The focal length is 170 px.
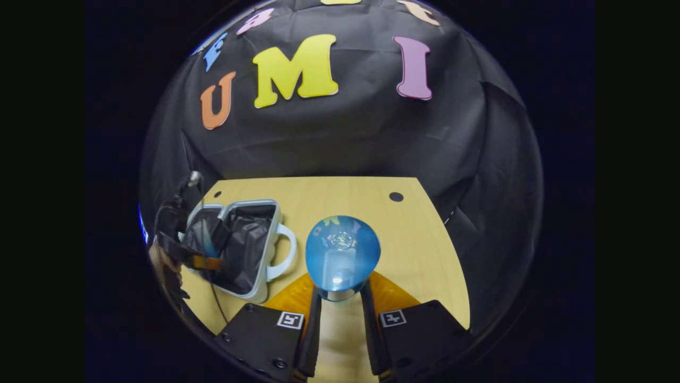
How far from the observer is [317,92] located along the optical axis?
1.682 ft

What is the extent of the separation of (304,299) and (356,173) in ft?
2.244

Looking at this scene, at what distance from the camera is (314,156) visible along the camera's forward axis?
0.695 m

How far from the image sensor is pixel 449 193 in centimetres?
76.9

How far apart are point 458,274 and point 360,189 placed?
47.8 centimetres

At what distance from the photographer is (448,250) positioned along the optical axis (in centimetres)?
36.6

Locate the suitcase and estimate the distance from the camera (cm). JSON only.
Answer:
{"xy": [263, 289], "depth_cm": 27.6}

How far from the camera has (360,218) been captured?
0.498 m

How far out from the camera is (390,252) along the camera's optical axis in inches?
15.18

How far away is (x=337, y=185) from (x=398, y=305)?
0.592 m

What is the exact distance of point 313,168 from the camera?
73.7 cm

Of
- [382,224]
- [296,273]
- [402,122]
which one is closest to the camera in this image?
[296,273]

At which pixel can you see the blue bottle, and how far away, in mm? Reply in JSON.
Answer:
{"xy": [342, 254], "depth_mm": 78}

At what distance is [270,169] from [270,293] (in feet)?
2.072

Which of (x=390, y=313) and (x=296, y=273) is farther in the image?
(x=296, y=273)

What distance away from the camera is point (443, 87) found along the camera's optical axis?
0.437m

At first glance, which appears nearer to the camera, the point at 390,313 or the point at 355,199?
the point at 390,313

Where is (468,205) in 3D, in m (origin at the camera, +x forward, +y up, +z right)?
(0.764, -0.068, 0.758)

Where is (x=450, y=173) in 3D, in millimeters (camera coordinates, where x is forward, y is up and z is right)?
(692, 123, 551)
